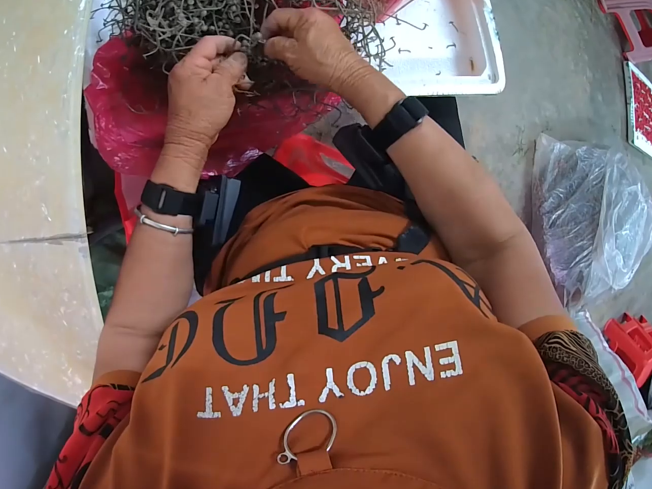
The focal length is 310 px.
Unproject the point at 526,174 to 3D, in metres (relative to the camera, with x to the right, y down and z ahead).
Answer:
(0.757, -0.250, 0.964)

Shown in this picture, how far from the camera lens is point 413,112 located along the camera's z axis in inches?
9.69

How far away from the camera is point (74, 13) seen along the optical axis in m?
0.139

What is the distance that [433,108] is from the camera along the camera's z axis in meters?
0.428

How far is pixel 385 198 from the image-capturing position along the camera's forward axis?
12.81 inches

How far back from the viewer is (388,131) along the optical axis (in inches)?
10.59

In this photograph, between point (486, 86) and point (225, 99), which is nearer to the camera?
point (225, 99)

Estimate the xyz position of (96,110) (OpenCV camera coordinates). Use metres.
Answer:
(-0.282, -0.173, 0.287)

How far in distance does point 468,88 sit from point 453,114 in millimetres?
87

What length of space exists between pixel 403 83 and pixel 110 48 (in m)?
0.388

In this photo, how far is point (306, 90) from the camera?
333mm

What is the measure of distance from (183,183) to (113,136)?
172mm

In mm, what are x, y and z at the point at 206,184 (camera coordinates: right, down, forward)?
(-115, -58, 283)

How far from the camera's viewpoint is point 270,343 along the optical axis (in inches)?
6.77

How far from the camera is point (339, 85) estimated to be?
25.2 centimetres

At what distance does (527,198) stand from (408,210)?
95.4cm

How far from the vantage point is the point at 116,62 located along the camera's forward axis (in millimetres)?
284

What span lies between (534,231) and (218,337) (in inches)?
47.20

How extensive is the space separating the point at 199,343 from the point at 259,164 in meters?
0.318
